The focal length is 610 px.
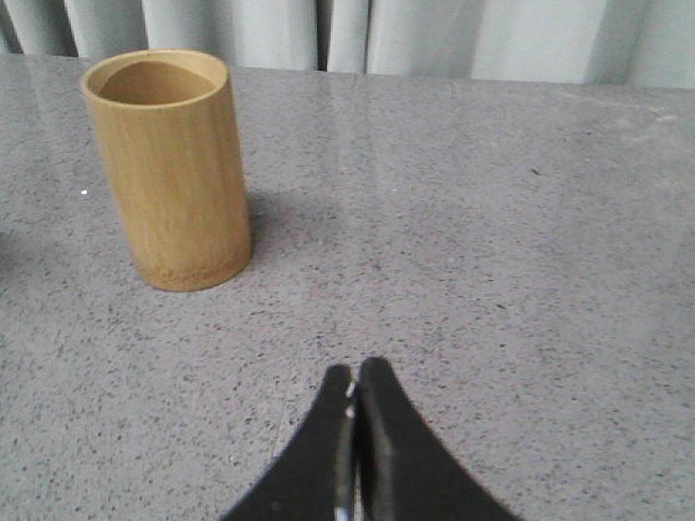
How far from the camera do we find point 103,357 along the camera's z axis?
1.141 feet

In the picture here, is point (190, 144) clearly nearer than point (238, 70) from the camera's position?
Yes

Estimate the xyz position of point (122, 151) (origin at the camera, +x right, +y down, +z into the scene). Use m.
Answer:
(-0.117, -0.057, 0.321)

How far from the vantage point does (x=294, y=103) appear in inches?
23.72

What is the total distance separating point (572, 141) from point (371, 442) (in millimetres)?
521

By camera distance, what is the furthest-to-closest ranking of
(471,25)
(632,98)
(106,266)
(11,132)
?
(471,25) → (632,98) → (11,132) → (106,266)

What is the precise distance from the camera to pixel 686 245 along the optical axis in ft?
1.42

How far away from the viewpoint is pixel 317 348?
0.35 meters

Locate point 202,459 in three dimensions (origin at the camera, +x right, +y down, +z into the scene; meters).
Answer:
(-0.070, 0.095, 0.299)

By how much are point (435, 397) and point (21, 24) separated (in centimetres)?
62.8

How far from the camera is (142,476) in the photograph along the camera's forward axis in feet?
0.96

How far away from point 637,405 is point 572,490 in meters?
0.07

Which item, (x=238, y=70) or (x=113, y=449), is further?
(x=238, y=70)

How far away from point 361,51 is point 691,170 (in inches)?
13.58

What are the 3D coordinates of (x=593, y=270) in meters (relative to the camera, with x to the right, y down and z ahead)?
(0.165, 0.007, 0.411)

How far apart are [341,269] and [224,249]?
79mm

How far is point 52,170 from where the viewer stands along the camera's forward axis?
1.641 ft

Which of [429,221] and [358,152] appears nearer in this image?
[429,221]

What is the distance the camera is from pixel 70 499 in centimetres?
28.4

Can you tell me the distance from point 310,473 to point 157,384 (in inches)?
10.89

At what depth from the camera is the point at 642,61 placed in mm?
660

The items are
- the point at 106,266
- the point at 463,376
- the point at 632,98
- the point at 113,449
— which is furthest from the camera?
the point at 632,98

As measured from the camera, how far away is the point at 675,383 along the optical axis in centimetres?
33.8
